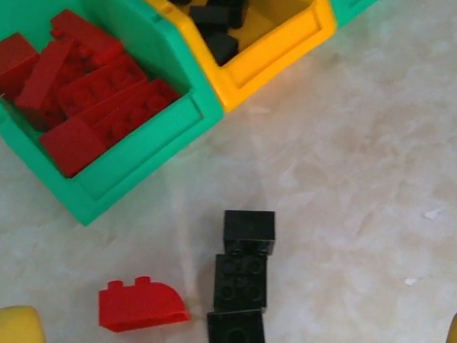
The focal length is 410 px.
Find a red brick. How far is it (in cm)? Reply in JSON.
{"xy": [141, 306], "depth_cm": 22.4}
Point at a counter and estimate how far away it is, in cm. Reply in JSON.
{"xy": [413, 189], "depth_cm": 29.2}
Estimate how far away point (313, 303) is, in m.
0.255
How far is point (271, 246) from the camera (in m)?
0.251
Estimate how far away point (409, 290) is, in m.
0.259
